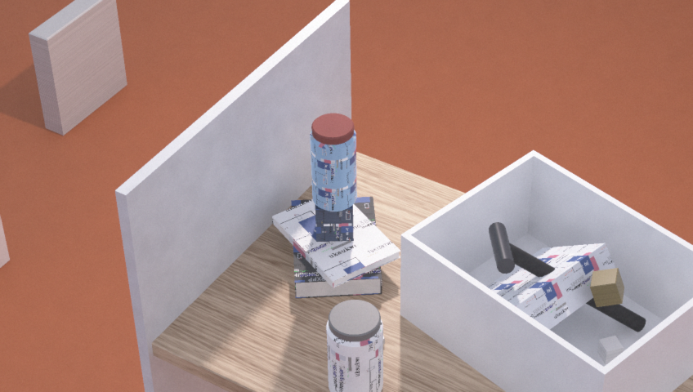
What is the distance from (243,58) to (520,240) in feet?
6.588

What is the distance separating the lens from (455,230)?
2.388m

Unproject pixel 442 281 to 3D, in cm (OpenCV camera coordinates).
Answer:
(14.4, 12.8, 227.5)

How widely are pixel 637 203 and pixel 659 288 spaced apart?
1.539 m

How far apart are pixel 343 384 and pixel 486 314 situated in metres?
0.235

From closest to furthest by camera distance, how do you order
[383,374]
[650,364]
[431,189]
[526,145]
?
[650,364], [383,374], [431,189], [526,145]

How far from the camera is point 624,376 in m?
2.127

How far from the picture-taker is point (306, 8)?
4595mm

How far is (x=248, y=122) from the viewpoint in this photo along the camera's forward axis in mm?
2397

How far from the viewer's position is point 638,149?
404.5cm

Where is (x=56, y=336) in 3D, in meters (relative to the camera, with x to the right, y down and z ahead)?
(-0.677, 0.330, 3.540)

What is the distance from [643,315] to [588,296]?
0.146 m

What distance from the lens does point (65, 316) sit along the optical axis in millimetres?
3591

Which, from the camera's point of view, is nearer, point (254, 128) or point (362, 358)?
point (362, 358)

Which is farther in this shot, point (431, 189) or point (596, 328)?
point (431, 189)

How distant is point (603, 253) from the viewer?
2323 mm

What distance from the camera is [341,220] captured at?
2444 mm
